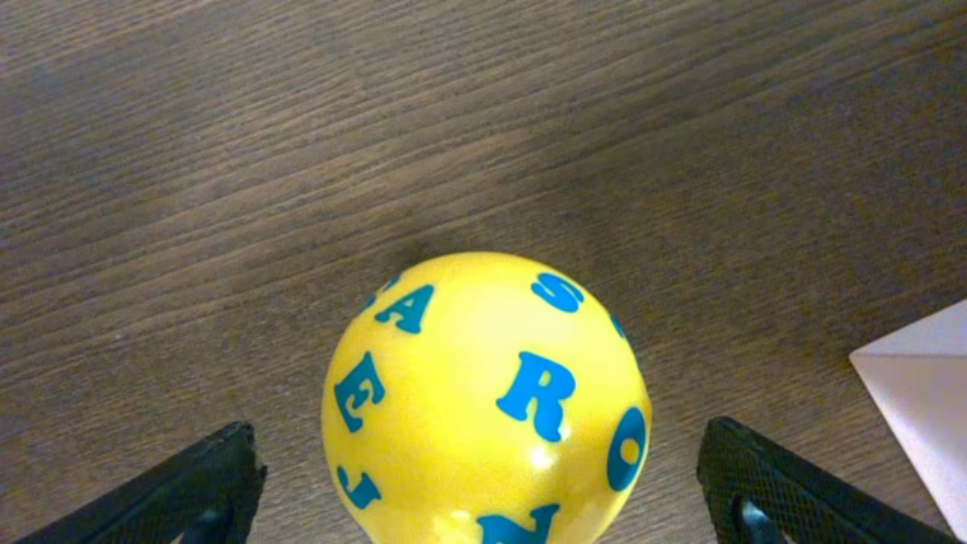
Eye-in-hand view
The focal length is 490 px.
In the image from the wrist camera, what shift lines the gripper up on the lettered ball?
0.2 cm to the right, 1.5 cm up
